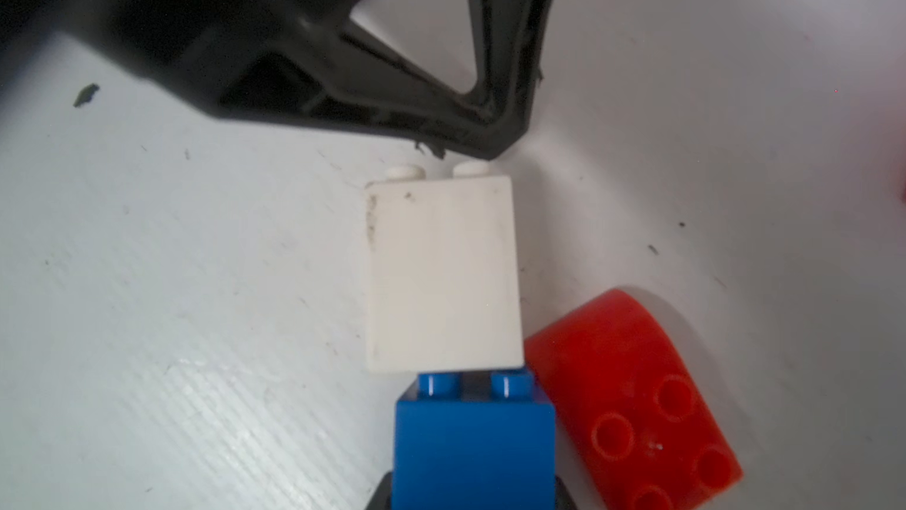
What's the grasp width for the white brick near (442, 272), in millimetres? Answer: 35 mm
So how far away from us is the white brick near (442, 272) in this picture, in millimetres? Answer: 89 mm
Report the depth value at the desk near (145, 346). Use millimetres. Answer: 110 mm
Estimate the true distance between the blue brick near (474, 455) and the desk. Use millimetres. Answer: 97 mm
